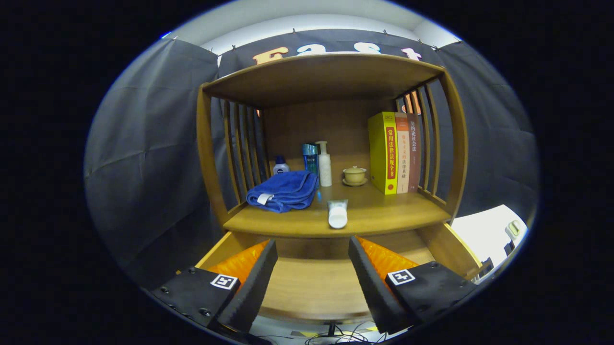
Say how far the spot at pixel 217,181 is from the countertop at 383,211. Tell me briefly.
Answer:
About 39.2 centimeters.
How far do you reckon the tube at 338,213 is from the open drawer at 307,288? Tell me briefly.
Answer:
I'd say 19.8 centimeters.
I'd like the distance from the camera to the countertop at 383,211. Tell me briefly.
Answer:
Estimated at 32.5 centimeters.
the camera and the open drawer at 307,288 less than 10 centimeters apart? (Y/N)
Answer:
N
